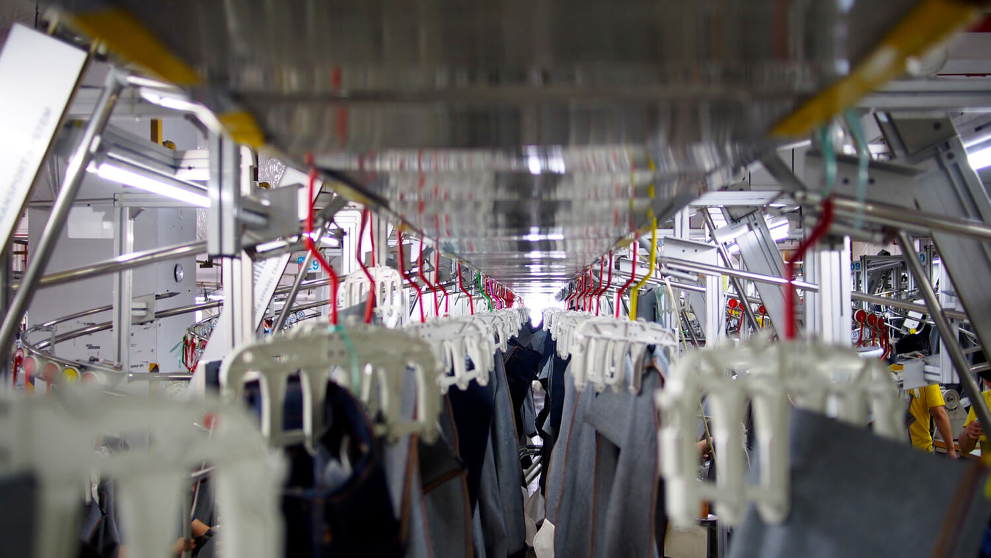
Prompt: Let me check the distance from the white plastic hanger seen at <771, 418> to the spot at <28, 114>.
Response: 1.68 metres

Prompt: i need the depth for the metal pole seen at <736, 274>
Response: 2.40 metres

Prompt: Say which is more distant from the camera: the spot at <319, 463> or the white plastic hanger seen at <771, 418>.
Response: the spot at <319, 463>

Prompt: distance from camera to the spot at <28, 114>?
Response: 1.53 metres

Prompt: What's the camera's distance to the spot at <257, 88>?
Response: 1.02 metres

